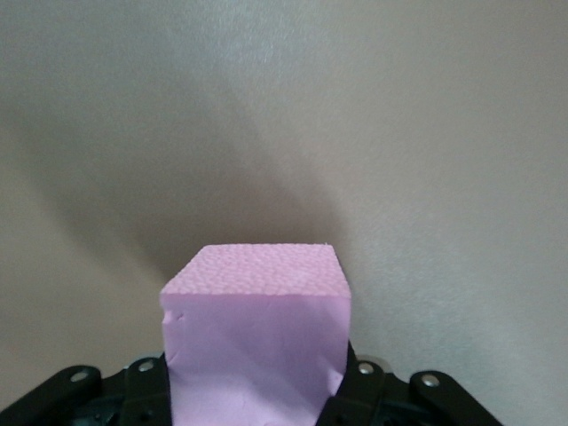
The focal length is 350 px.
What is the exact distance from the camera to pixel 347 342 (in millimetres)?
111

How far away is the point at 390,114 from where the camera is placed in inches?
6.56

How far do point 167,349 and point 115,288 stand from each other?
9.4cm

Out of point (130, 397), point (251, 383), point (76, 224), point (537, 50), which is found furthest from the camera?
point (76, 224)

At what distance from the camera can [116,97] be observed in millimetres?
172

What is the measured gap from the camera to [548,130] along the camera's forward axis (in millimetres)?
164

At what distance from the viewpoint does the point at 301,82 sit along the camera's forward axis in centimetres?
16.6

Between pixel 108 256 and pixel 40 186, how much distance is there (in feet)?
0.167

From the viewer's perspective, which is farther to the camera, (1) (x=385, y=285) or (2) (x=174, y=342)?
(1) (x=385, y=285)

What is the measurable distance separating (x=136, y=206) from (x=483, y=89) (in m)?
0.183

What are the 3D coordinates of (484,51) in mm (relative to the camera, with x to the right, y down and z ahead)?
(92, -78, 160)

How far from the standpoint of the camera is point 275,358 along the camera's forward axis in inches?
4.40

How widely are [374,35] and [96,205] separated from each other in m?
0.165

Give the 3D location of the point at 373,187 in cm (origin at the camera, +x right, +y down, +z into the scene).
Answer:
(4.3, -1.5, 17.3)

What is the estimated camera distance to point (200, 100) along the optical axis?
6.69 inches

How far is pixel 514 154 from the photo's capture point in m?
0.167

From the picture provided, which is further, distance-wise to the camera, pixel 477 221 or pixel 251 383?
pixel 477 221
